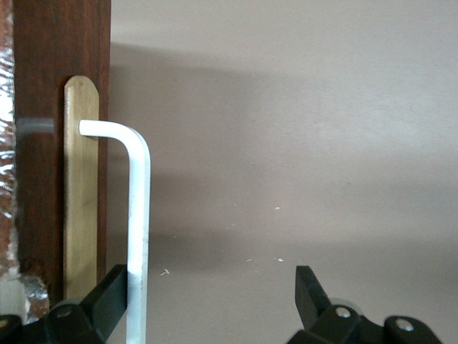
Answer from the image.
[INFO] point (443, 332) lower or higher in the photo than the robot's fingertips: Lower.
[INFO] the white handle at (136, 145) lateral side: Left.
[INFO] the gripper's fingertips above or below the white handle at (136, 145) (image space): Below.
